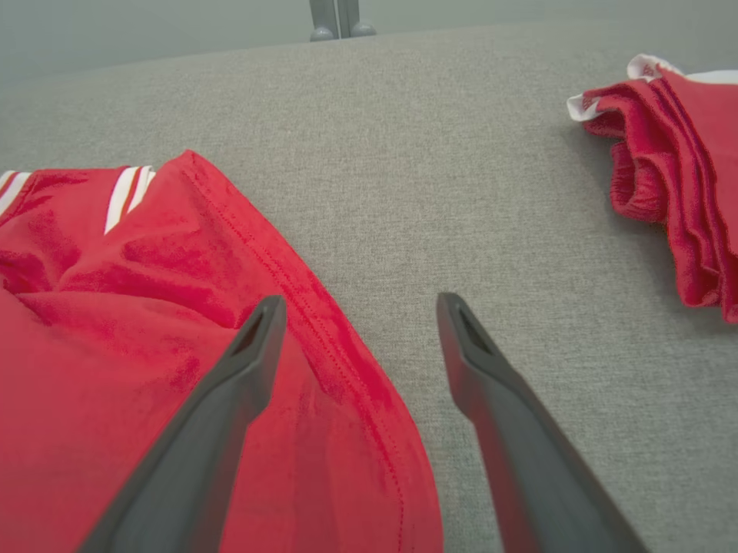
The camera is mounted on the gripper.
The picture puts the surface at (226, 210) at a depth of 20.4 centimeters.
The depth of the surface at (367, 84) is 29.6 centimeters.
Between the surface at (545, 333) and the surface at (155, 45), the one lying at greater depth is the surface at (155, 45).
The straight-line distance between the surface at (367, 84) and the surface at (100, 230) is 21.6 centimeters.
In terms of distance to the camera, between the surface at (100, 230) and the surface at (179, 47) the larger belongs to the surface at (179, 47).
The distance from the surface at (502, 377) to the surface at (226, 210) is 17.2 centimeters.
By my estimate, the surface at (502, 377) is 8.0 centimeters from the camera.
